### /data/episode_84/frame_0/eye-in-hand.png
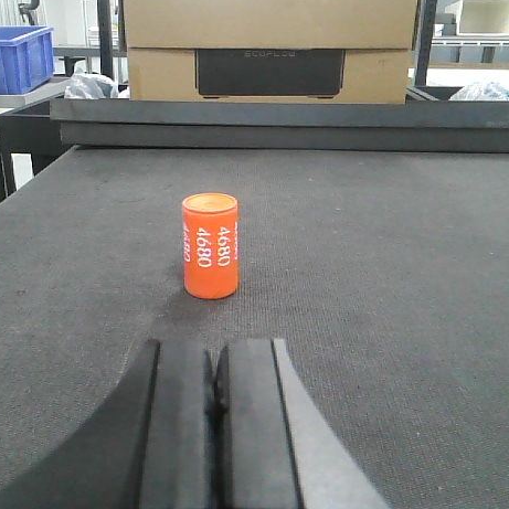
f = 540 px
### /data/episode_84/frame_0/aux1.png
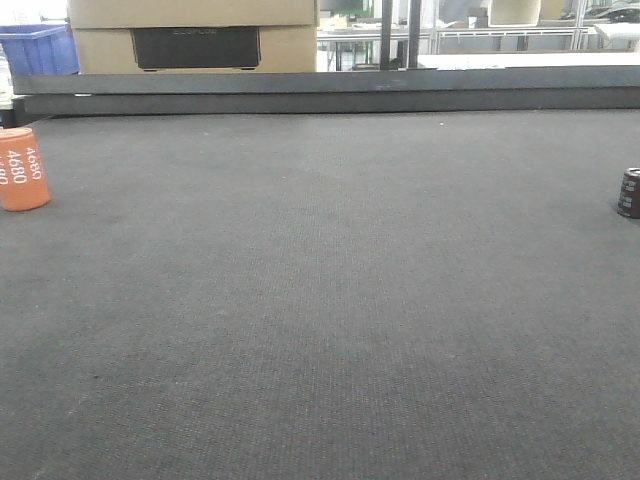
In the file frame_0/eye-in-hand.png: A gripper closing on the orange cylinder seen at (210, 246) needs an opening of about 0.04 meters.
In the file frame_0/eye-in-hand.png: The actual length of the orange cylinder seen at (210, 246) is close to 0.09 meters.
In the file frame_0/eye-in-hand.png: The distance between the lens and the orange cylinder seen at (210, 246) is 0.44 meters.
